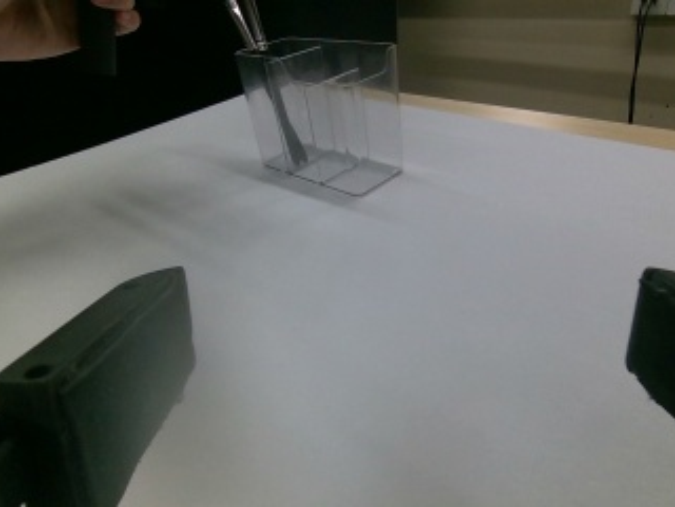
Is the surface at (365,273) less than 590 mm away from where the picture was taken?
A. No
B. Yes
B. Yes
The surface at (36,220) — depth?
A. 405 mm
B. 675 mm
C. 1127 mm
D. 242 mm
A. 405 mm
What's the length of the vector from the surface at (106,237) to the surface at (176,448)?
A. 360 mm
B. 220 mm
B. 220 mm
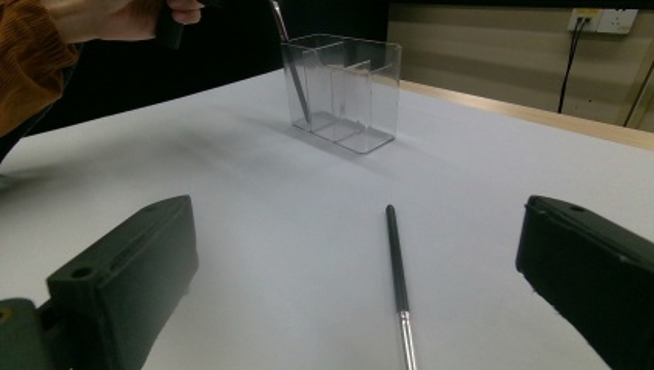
Is the surface at (489,71) less than 1000 mm away from where the picture was taken?
A. Yes
B. No
B. No
The surface at (310,40) — depth?
A. 781 mm
B. 397 mm
B. 397 mm
What's the length of the vector from the surface at (201,113) to the surface at (310,40)?
A. 199 mm
B. 347 mm
A. 199 mm
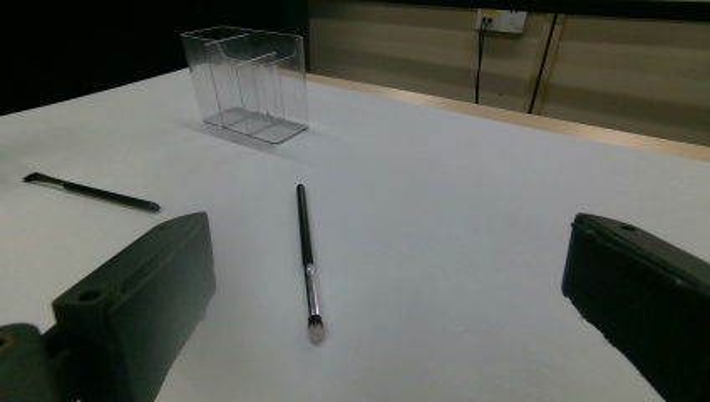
Is the surface at (518,175) less than 100 mm away from where the picture was taken?
A. No
B. Yes
A. No
The surface at (635,44) — depth?
A. 1169 mm
B. 150 mm
C. 590 mm
D. 298 mm
A. 1169 mm
What's the length of the vector from the surface at (370,81) to the surface at (156,84)?
A. 1207 mm
B. 404 mm
C. 838 mm
D. 582 mm
A. 1207 mm
